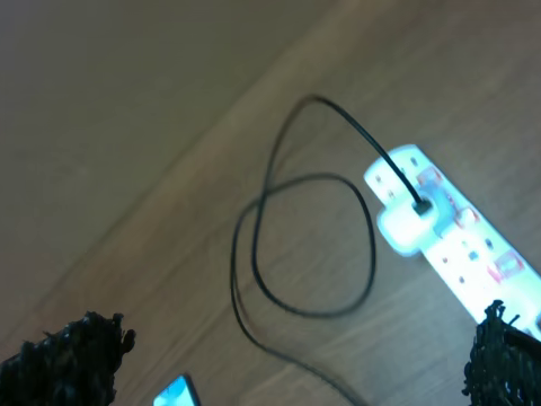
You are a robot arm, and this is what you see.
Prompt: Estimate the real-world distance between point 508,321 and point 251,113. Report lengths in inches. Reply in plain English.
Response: The direct distance between point 508,321 and point 251,113 works out to 16.6 in.

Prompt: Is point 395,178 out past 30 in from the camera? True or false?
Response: false

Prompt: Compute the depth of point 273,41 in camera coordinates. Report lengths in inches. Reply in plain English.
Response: The depth of point 273,41 is 20.8 in.

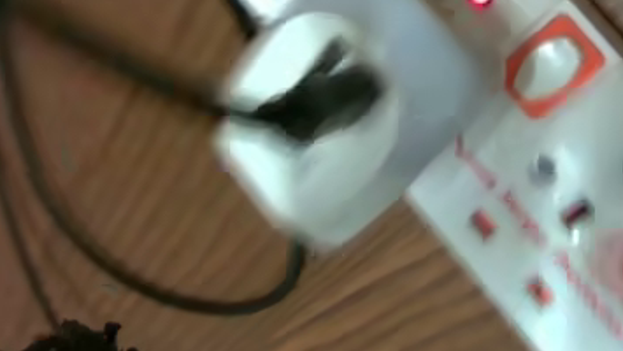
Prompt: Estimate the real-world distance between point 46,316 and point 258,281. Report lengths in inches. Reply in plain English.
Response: The direct distance between point 46,316 and point 258,281 works out to 7.3 in.

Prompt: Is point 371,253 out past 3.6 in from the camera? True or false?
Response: true

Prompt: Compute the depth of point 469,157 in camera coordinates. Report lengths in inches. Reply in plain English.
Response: The depth of point 469,157 is 5.6 in.

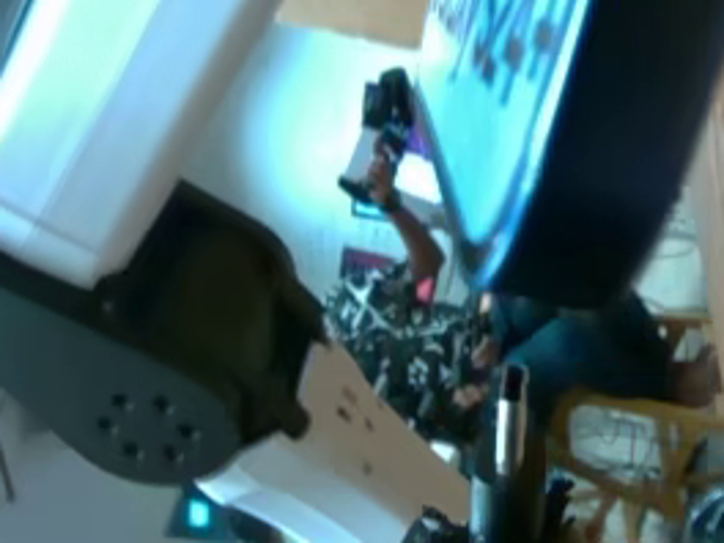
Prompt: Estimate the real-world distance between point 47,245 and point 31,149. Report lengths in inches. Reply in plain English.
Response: The direct distance between point 47,245 and point 31,149 works out to 1.3 in.

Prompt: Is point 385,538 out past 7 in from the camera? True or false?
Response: true

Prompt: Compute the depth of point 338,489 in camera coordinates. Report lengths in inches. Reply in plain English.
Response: The depth of point 338,489 is 13.9 in.

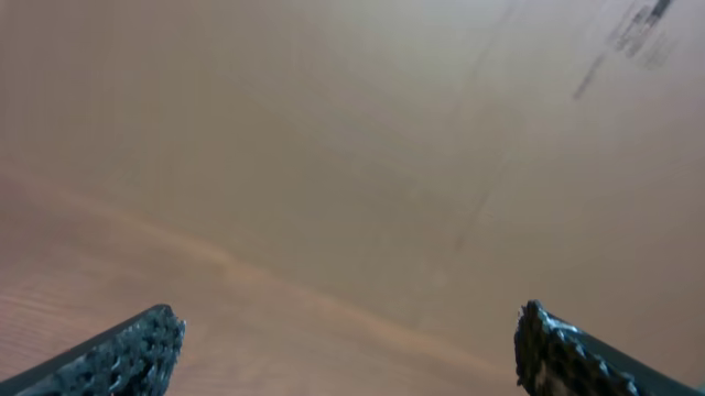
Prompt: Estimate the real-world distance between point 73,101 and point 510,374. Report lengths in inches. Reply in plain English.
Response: The direct distance between point 73,101 and point 510,374 works out to 35.9 in.

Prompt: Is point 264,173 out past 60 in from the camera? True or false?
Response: false

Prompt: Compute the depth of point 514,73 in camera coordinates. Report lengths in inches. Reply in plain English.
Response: The depth of point 514,73 is 24.0 in.

